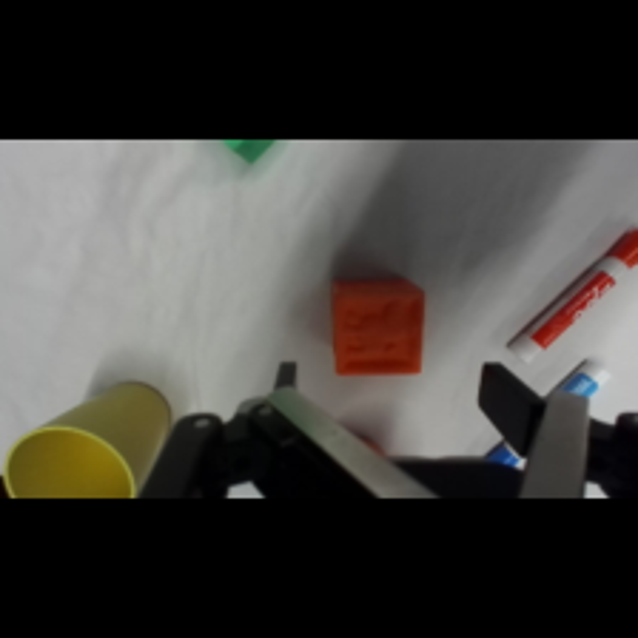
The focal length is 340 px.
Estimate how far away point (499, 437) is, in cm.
30.1
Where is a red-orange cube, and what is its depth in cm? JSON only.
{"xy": [377, 326], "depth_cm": 22.2}
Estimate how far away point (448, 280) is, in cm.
26.3
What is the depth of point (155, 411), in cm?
27.4
